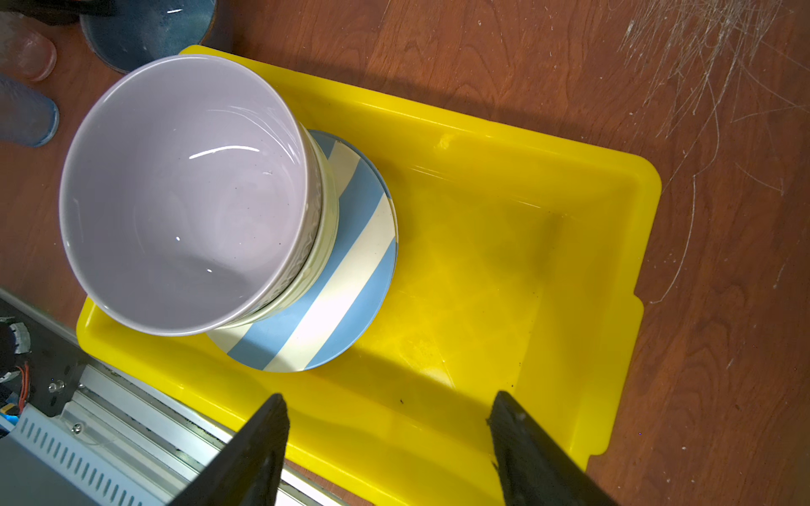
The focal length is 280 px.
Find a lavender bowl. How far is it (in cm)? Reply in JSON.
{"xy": [190, 192], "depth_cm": 20.7}
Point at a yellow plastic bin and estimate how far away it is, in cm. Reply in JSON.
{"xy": [510, 310], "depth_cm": 26.1}
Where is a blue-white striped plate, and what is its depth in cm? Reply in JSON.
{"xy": [293, 341], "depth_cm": 24.6}
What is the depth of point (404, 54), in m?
0.311
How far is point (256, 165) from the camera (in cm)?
20.8
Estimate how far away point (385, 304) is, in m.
0.280
